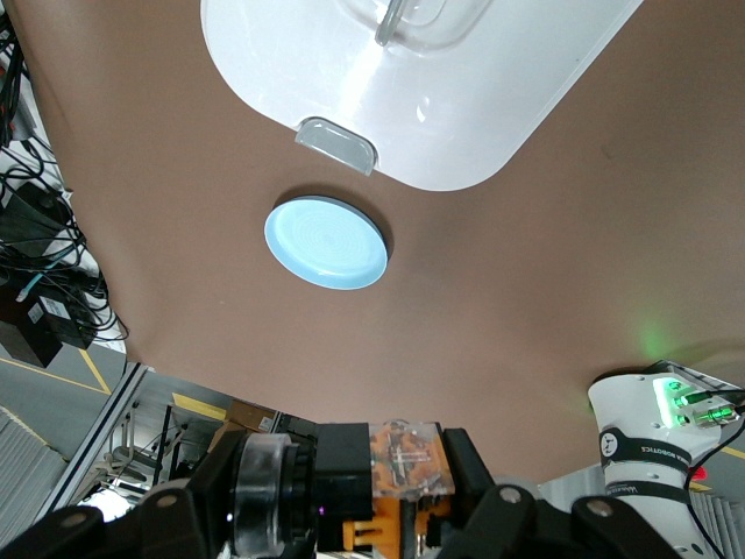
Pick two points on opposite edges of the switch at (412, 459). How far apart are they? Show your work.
Real size: about 2.4 cm
Edges: (372, 462), (446, 458)
Size in pixels = sqrt((446 - 372)^2 + (462 - 458)^2) = 74 px
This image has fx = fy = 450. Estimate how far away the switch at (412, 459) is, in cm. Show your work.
Distance from the camera = focal length * real size / size in pixels = 450 * 2.4 / 74 = 14.6 cm
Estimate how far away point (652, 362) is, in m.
0.739
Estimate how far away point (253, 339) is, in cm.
100.2
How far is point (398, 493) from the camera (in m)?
0.126
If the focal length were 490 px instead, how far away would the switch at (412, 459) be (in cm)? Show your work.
Distance from the camera = focal length * real size / size in pixels = 490 * 2.4 / 74 = 15.9 cm
